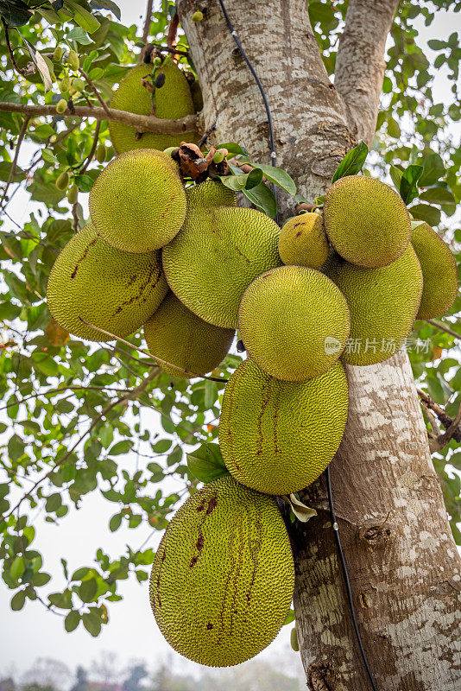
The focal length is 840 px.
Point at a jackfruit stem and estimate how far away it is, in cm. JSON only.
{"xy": [149, 354], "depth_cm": 192.4}
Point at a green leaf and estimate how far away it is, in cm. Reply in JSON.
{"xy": [277, 177], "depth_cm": 195.6}
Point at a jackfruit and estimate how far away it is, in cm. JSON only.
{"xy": [223, 574], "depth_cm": 169.6}
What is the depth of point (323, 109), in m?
2.251
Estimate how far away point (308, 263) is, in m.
1.796
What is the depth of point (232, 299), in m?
1.899
